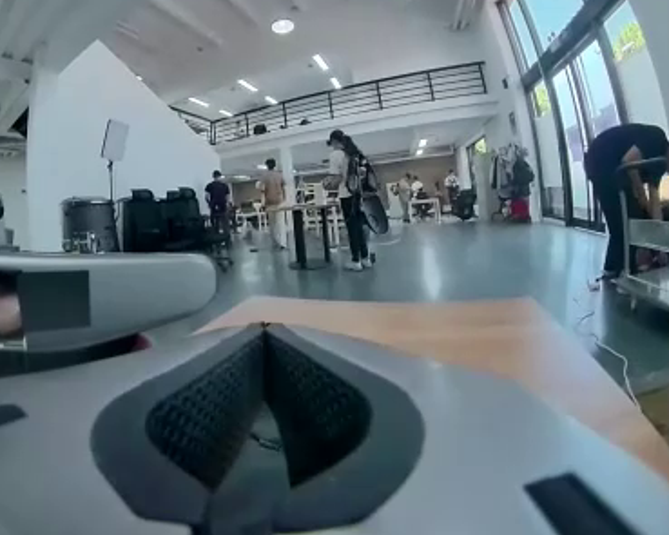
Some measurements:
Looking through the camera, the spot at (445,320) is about 83.6 cm away.
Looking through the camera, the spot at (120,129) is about 192.2 cm away.
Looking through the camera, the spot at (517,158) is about 455.3 cm away.
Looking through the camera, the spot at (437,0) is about 428.3 cm away.
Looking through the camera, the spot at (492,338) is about 70.1 cm away.
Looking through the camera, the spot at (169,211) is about 316.2 cm away.
